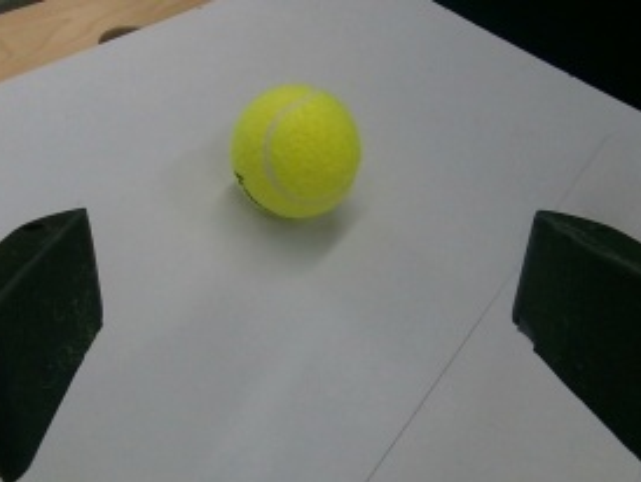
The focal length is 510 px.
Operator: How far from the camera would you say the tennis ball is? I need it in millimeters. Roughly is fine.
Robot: Approximately 231 mm.
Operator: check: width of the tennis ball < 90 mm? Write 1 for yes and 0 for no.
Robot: 1
